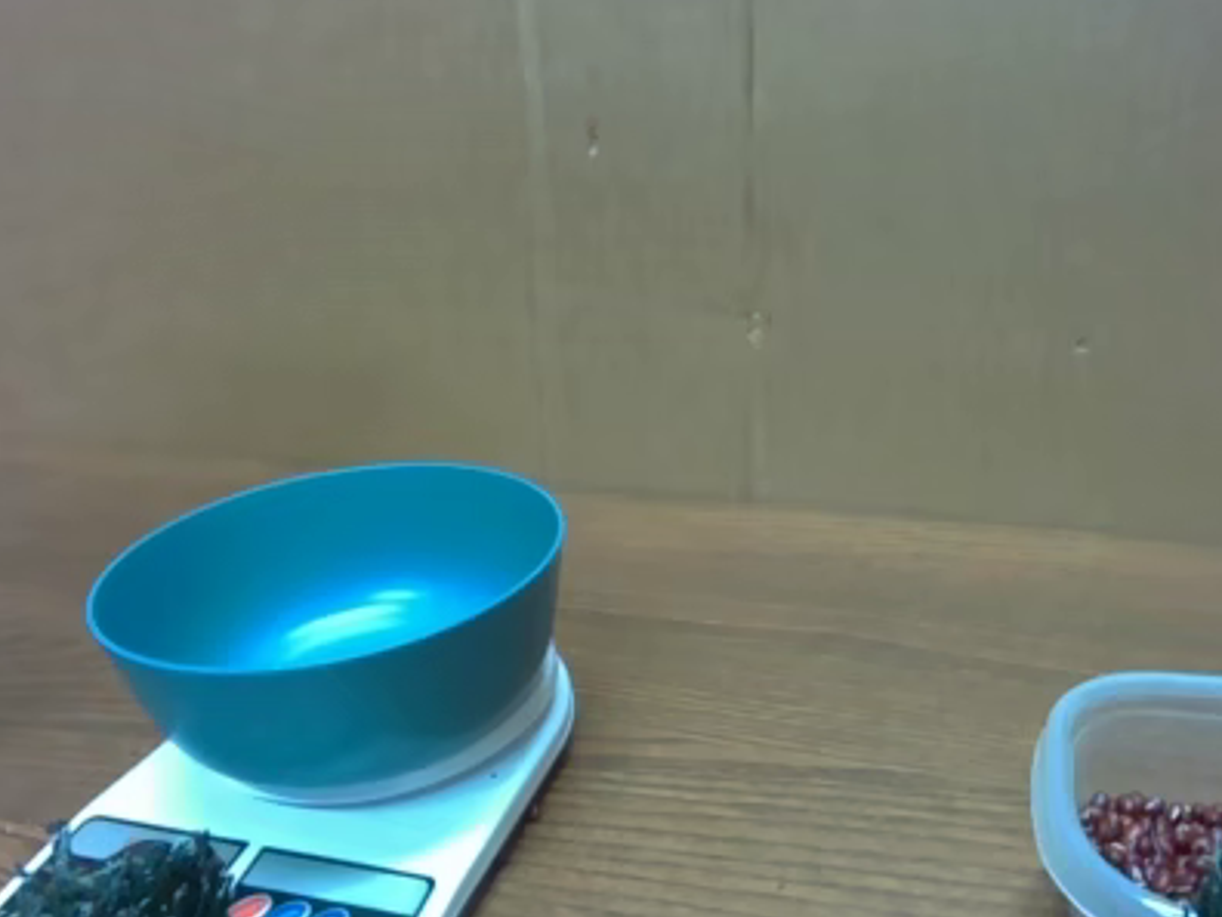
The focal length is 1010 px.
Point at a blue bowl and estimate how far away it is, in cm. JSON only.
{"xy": [322, 622], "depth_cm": 43.4}
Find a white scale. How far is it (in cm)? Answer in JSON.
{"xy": [356, 875], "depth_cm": 33.0}
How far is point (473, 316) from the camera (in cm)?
66.3
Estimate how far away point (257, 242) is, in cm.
68.6
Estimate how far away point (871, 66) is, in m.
0.54
